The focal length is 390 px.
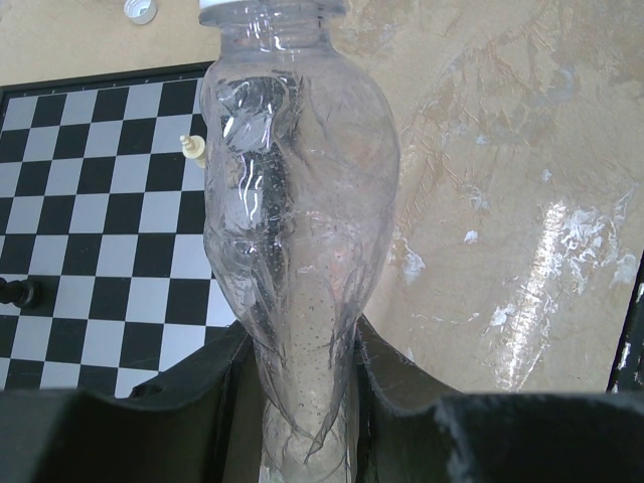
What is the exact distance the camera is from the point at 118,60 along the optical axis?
39.9 cm

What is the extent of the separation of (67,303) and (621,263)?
42.0 cm

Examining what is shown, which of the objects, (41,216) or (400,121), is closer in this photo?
(400,121)

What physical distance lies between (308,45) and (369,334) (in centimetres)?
7.2

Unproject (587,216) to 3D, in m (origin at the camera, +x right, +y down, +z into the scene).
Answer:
(0.180, -0.019, 0.271)

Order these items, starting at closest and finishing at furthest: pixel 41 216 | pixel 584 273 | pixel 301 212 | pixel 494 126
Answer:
pixel 301 212 → pixel 584 273 → pixel 494 126 → pixel 41 216

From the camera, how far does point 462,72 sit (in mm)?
314

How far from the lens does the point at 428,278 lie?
0.285 meters

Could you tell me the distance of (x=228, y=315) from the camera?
0.290 meters

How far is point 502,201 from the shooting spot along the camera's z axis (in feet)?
0.937

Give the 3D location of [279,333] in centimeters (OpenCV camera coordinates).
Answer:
(-1.1, 1.9, 8.5)

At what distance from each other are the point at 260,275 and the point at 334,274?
0.016 m

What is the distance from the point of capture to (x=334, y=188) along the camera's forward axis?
81 millimetres

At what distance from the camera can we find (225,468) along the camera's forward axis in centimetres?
7.0

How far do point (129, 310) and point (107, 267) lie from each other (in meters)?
0.044

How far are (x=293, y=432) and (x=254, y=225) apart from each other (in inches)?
2.01

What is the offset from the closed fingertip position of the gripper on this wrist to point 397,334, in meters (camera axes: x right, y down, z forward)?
(0.058, 0.040, 0.133)

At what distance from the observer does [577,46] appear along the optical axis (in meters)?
0.299

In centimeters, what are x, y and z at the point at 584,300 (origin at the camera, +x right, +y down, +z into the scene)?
(17.1, 3.7, 26.0)

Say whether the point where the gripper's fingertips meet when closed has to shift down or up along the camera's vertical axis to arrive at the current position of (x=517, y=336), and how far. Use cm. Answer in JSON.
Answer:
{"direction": "down", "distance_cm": 3.8}

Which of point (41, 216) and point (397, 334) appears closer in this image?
point (397, 334)

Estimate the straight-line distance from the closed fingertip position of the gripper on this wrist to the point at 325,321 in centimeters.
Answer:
6.4

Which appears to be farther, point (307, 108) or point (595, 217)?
point (595, 217)

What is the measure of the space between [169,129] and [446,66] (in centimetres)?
24.0

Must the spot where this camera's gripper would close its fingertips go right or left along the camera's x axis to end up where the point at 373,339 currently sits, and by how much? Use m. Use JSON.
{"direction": "right", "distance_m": 0.020}

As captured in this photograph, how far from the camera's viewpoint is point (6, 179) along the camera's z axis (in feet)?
1.211

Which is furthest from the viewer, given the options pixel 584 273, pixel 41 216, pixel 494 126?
pixel 41 216
